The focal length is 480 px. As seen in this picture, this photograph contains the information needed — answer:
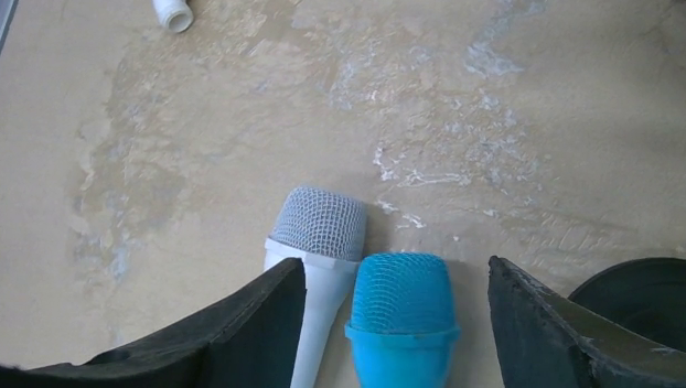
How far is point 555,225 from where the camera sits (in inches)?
8.90

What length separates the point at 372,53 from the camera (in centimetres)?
27.7

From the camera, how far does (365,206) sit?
26.1cm

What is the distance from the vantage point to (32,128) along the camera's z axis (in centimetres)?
35.6

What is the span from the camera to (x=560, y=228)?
0.738 ft

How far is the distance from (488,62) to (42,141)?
0.30 meters

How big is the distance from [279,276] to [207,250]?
178 millimetres

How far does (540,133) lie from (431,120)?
5.8 cm

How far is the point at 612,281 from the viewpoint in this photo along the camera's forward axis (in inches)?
7.95

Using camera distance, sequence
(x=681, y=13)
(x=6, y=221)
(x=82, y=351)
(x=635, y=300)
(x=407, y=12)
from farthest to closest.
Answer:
(x=6, y=221)
(x=82, y=351)
(x=407, y=12)
(x=681, y=13)
(x=635, y=300)

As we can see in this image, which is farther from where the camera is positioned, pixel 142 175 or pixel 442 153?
pixel 142 175

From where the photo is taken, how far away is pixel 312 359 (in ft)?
0.76

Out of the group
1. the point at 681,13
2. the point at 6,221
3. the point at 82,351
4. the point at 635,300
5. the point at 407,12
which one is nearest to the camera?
the point at 635,300

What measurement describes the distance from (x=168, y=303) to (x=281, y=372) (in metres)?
0.19

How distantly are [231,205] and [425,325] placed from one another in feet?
0.47

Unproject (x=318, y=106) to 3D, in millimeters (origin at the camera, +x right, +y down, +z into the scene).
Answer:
(-13, -50, 283)

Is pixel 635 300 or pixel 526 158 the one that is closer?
pixel 635 300

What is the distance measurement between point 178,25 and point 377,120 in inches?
5.93

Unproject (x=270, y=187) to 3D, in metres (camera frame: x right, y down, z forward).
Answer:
(-0.041, -0.003, 0.284)

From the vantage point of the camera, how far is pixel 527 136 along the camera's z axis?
23.8cm

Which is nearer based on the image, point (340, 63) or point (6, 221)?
point (340, 63)

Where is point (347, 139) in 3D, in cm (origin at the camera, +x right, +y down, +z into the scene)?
(0.4, -3.1, 27.3)

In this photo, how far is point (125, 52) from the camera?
1.114 feet
